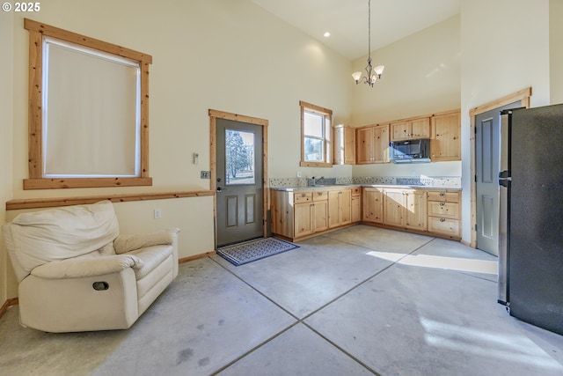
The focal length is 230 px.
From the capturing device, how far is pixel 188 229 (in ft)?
10.9

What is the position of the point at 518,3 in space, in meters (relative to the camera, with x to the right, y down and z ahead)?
(2.86, -2.21, 2.80)

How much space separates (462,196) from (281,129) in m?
3.37

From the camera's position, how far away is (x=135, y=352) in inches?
62.5

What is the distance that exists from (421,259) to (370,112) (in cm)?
396

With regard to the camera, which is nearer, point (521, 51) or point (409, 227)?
point (521, 51)

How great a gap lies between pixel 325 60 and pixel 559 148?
480 centimetres

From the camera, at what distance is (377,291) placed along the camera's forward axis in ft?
7.73

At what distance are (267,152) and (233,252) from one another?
1.90 metres

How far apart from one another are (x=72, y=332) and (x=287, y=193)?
3.08 meters

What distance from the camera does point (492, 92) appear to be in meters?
3.24

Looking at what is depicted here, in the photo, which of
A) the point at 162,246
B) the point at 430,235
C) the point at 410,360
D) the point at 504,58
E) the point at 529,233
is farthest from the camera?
the point at 430,235

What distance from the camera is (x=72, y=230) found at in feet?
6.61

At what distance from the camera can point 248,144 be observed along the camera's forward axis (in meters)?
4.14

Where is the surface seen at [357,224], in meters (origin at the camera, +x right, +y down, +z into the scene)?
(1.77, 0.86, 5.40)

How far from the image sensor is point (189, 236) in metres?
3.33

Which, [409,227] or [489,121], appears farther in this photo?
[409,227]

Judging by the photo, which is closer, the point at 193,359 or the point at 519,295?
the point at 193,359

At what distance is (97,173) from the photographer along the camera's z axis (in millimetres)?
2764

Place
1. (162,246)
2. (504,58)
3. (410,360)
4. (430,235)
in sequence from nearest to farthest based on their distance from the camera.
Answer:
(410,360), (162,246), (504,58), (430,235)

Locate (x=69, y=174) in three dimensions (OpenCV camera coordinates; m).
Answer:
(-2.36, -0.15, 2.60)

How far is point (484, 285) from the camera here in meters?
2.46

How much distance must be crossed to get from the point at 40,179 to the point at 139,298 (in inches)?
68.0
